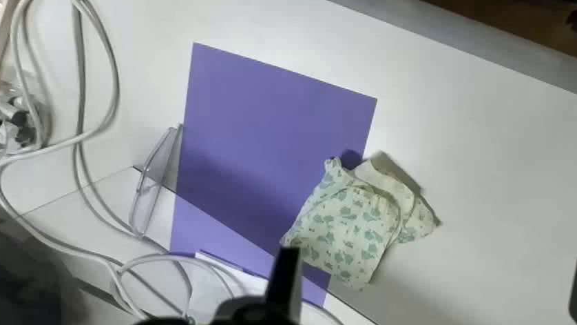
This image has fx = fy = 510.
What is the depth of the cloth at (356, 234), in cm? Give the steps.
True size: about 16.2 cm
Edge pixels: (333, 276), (391, 175)
Apparent size = sqrt((391 - 333)^2 + (276 - 175)^2) = 116 px
Depth = focal length * true size / apparent size = 510 * 16.2 / 116 = 71.2 cm
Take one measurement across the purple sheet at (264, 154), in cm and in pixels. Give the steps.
True size: about 29.4 cm
Edge pixels: (237, 263), (286, 70)
Apparent size = sqrt((286 - 237)^2 + (263 - 70)^2) = 199 px
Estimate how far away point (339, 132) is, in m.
0.656
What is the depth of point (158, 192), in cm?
76.0
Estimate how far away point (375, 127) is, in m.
0.642
